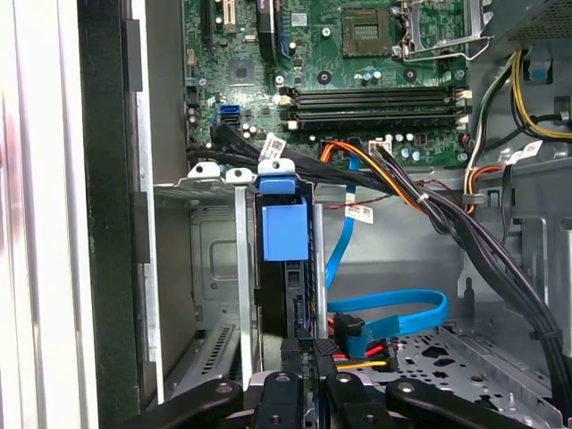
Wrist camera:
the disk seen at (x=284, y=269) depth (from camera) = 17 centimeters
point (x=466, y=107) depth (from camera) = 29 centimeters
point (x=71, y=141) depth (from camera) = 33 centimeters
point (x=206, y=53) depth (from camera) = 31 centimeters
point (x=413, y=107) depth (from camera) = 30 centimeters
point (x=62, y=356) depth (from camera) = 33 centimeters
